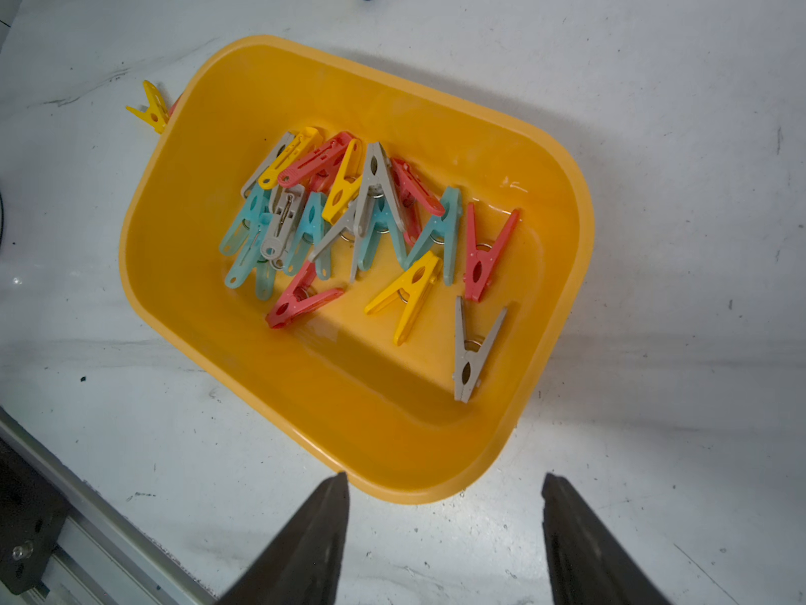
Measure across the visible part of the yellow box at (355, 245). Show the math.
Real span ≈ 16.6 cm
Edges: (273, 421), (429, 88)
Span in pixels = √((429 − 273)² + (421 − 88)²) = 368 px
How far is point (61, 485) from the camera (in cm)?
27.4
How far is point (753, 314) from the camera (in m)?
0.173
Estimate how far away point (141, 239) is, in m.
0.208
